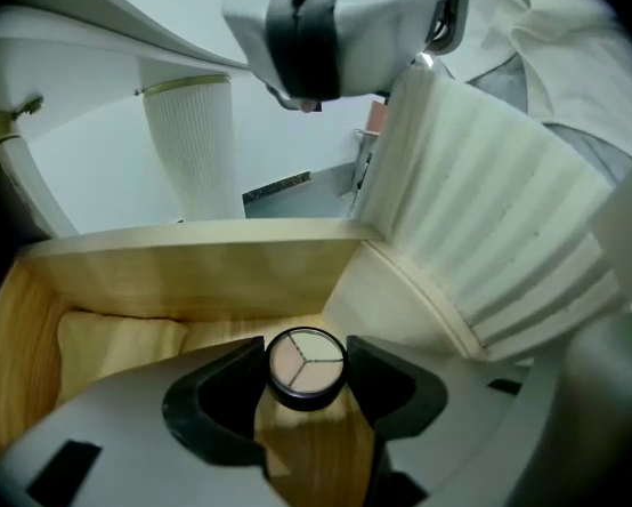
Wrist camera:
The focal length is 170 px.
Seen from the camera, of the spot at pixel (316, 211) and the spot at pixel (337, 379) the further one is the spot at pixel (316, 211).
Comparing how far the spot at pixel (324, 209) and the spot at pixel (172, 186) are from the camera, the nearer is the spot at pixel (172, 186).
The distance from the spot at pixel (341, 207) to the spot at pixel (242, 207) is 0.833 metres.
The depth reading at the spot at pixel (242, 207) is 0.671 metres.
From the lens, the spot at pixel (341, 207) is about 1.308 metres away.
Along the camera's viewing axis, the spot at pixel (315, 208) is 1.197 metres out.
